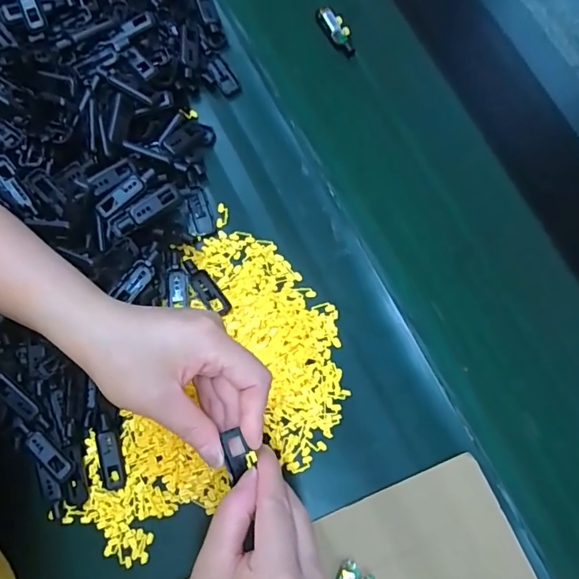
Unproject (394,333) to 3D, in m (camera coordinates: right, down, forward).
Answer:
(0.085, 0.037, 0.394)

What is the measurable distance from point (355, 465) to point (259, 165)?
26.8 cm

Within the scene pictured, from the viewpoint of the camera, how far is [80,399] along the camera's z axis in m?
0.346

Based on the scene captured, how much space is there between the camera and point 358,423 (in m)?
0.367

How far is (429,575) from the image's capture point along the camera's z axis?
1.116ft

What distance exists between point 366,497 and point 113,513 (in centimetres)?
19.2

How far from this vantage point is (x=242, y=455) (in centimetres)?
27.8

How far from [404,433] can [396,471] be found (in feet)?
0.098

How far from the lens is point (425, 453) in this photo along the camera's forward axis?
1.194 feet

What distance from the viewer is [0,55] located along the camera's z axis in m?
0.414

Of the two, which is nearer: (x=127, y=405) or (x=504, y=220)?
(x=127, y=405)

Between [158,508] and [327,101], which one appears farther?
[327,101]

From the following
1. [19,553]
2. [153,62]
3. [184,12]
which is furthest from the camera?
[184,12]

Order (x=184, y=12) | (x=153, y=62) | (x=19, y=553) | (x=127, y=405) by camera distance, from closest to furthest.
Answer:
(x=127, y=405) < (x=19, y=553) < (x=153, y=62) < (x=184, y=12)

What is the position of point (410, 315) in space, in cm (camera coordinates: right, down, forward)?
(10.2, 2.3, 41.0)

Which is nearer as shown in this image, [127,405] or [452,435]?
[127,405]

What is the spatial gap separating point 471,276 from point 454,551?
22.3cm

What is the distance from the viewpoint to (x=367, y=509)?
348mm

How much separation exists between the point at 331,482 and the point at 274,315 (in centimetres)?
13.8

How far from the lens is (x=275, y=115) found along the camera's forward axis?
0.459 meters

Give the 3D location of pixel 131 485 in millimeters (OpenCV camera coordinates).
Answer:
(-121, 150, 339)

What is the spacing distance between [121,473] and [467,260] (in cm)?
33.9

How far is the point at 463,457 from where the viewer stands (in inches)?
14.35
